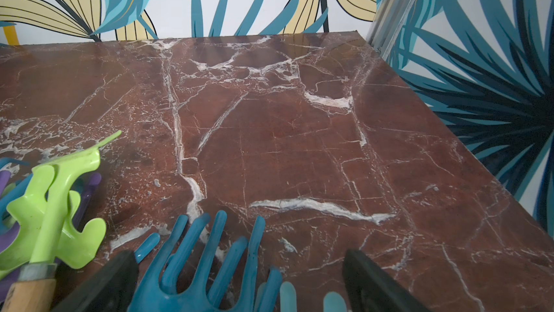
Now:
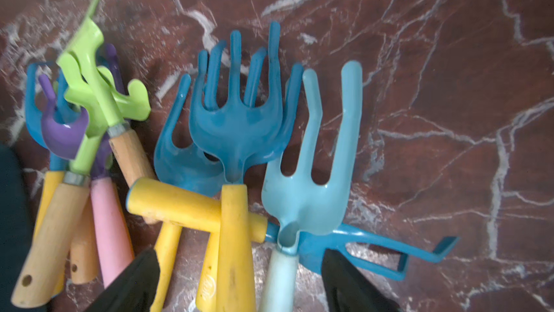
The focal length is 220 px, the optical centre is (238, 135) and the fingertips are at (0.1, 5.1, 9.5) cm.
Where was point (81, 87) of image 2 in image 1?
[36, 201]
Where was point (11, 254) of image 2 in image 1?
out of view
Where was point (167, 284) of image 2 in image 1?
out of view
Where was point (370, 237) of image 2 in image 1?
out of view
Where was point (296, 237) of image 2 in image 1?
out of view
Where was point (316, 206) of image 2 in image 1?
out of view
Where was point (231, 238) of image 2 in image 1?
out of view
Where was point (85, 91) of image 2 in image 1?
[37, 207]
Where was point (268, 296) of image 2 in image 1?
out of view
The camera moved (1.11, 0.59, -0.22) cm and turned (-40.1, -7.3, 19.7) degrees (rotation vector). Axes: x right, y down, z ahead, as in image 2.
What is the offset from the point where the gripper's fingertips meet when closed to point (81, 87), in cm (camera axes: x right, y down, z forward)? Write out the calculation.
Match in image 1: (36, 201)
Lens distortion: small, but non-square pixels can throw off triangulation
Depth ≈ 20.0 cm
Right of the camera ≈ -14.3 cm
Down from the camera ≈ -4.1 cm
Offset = (right, down, depth) - fingertips = (-14.3, -4.1, 20.0) - (0.1, 5.1, 9.5) = (-14.4, -9.2, 10.5) cm
Between the fingers? no
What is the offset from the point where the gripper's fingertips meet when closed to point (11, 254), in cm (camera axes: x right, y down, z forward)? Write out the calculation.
Match in image 1: out of view, so can't triangulate
Depth ≈ 21.4 cm
Right of the camera ≈ -22.2 cm
Down from the camera ≈ 10.8 cm
Offset = (right, down, depth) - fingertips = (-22.2, 10.8, 21.4) - (0.1, 5.1, 9.5) = (-22.3, 5.7, 11.9) cm
Between the fingers? no
